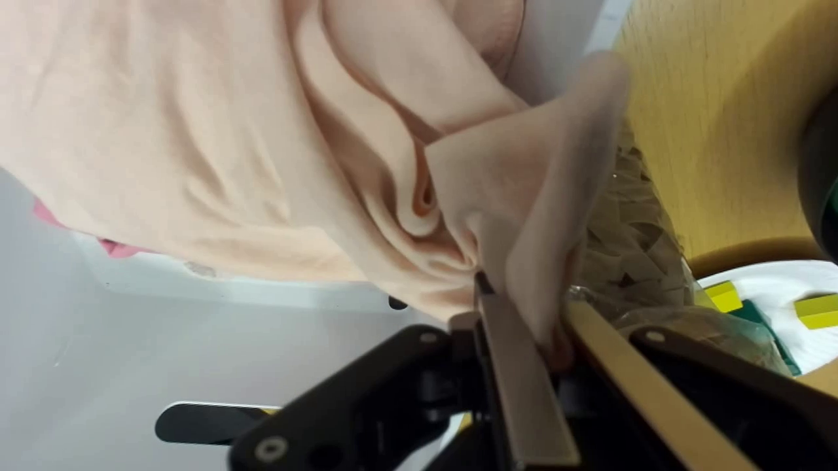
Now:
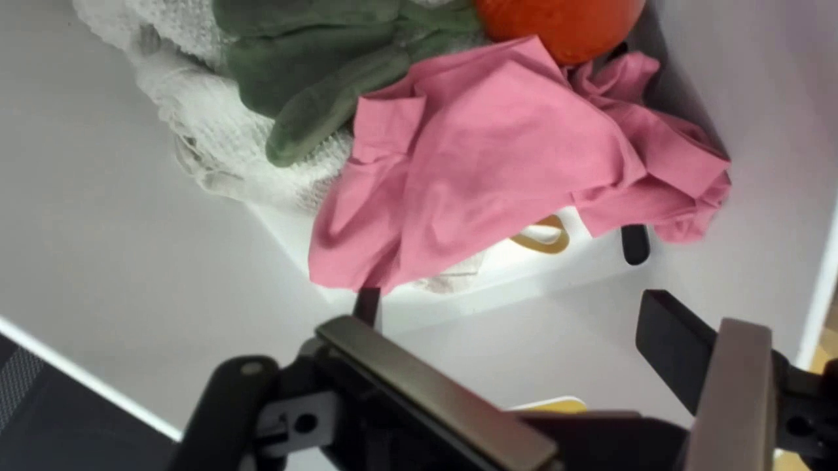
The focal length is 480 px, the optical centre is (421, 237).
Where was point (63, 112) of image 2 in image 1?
out of view
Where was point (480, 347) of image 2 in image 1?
[226, 339]
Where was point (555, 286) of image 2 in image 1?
[322, 302]
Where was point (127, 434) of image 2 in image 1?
out of view
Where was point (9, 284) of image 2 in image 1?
out of view
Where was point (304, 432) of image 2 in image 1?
on the gripper
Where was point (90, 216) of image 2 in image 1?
out of view
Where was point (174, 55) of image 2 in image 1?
out of view
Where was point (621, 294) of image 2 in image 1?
[375, 328]
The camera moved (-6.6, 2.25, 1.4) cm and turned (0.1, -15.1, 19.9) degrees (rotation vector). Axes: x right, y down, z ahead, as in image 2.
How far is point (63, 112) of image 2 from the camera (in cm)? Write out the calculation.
Match in image 1: out of view, so can't triangulate
Depth by eye ≈ 22.3 cm
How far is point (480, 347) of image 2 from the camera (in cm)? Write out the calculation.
Match in image 1: (226, 339)
Lens distortion: small
Corrected for the turn = (226, 339) rotated by (-0.1, 15.1, -19.9) degrees = (402, 370)
Disparity in x = 402 − 480 = -78 px
Pixels from centre = 402 − 421 = -19 px
Depth = (focal length × move right − pixels from centre × move ahead) / disparity = (480 × (-6.6) − (-19) × 1.4) / (-78) = (-3168 − (-26.6)) / (-78) = -3141.4 / (-78) = 40.3 cm
